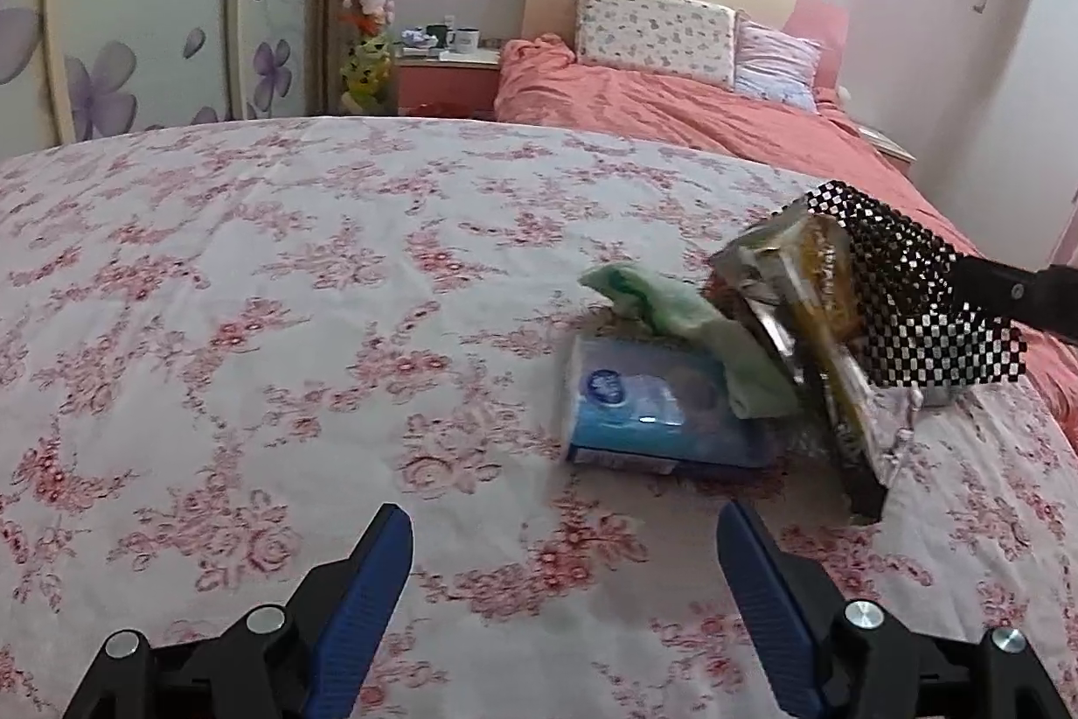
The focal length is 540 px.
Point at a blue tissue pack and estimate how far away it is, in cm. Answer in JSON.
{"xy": [650, 408], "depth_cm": 19.0}
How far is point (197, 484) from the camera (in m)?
0.15
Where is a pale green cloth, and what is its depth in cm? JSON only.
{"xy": [669, 305], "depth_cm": 20.4}
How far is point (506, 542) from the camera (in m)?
0.16
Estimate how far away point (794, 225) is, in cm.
17.8
